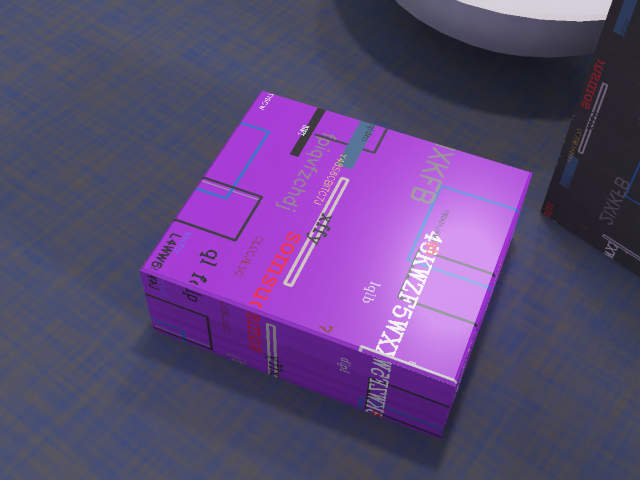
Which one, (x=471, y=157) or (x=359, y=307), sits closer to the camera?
(x=359, y=307)

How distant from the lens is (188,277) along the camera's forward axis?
0.732ft

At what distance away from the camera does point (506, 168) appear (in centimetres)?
24.9

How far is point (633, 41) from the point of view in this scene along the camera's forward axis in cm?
21.7

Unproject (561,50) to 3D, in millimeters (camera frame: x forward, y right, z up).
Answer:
(290, 80, 63)

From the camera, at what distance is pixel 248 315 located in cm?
22.0

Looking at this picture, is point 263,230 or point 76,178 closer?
point 263,230

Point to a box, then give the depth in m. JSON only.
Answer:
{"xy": [339, 259], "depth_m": 0.228}

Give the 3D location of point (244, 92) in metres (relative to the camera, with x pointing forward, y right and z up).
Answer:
(0.310, -0.027, 0.052)

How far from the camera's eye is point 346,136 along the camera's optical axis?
0.838 ft

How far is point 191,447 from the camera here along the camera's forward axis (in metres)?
0.23

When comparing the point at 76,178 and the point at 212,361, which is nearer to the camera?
the point at 212,361

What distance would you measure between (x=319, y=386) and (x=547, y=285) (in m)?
0.08

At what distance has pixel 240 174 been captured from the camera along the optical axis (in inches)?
9.66

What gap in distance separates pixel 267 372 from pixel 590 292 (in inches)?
3.89

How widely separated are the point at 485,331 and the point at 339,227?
54 millimetres

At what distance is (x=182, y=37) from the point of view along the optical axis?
328mm

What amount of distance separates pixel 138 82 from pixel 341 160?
100mm
